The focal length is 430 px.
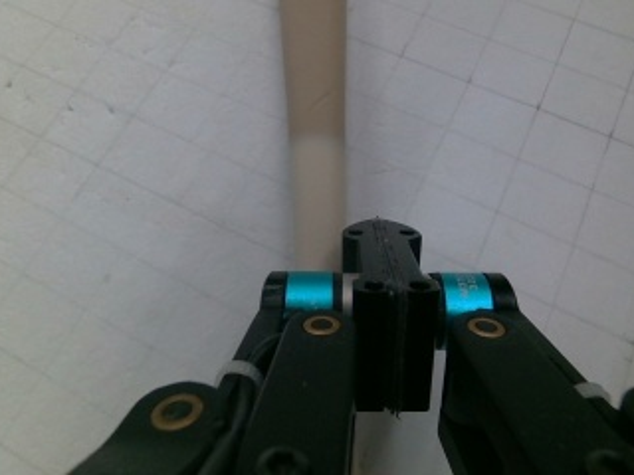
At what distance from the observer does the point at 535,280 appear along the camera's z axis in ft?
0.39

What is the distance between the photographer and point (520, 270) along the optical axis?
12.0 cm

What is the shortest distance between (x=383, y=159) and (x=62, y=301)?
0.10m

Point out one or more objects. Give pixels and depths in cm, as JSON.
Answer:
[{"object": "handle", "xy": [314, 119], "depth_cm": 13.6}]

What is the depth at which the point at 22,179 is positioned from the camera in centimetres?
14.2

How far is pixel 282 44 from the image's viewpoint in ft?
0.49

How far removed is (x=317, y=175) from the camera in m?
0.13

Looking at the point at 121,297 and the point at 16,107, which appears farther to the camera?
the point at 16,107

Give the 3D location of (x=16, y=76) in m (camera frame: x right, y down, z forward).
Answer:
(-0.105, -0.057, 0.154)

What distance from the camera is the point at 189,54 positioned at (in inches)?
5.97

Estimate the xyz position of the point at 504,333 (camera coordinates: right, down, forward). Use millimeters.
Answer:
(29, 15, 65)

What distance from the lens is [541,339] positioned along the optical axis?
0.225 ft

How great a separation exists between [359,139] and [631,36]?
0.329 feet

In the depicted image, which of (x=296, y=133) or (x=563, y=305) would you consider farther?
(x=296, y=133)

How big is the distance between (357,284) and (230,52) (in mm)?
111

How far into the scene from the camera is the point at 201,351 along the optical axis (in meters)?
0.12

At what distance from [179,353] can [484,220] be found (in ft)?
0.31
